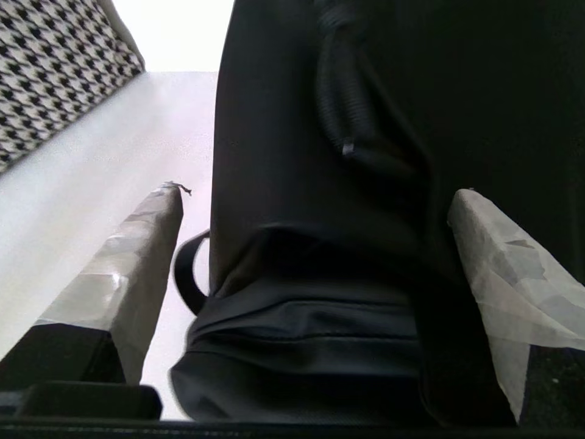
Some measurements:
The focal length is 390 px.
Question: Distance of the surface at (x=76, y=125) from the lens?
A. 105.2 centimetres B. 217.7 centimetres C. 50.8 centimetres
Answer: C

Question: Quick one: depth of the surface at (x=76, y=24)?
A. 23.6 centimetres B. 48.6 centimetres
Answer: B

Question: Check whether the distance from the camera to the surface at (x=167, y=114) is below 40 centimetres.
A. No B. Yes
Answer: A

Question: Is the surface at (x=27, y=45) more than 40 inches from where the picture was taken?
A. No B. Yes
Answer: A

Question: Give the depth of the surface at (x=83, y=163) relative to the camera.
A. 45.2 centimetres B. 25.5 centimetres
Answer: A

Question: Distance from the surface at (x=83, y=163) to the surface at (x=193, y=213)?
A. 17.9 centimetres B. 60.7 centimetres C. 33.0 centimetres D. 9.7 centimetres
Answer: A

